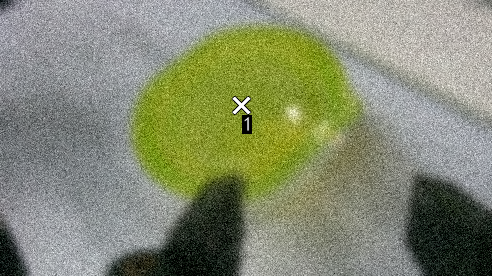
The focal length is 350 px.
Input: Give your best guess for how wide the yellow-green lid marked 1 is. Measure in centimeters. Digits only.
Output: 10.1
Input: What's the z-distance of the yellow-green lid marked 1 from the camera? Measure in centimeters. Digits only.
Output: 17.1
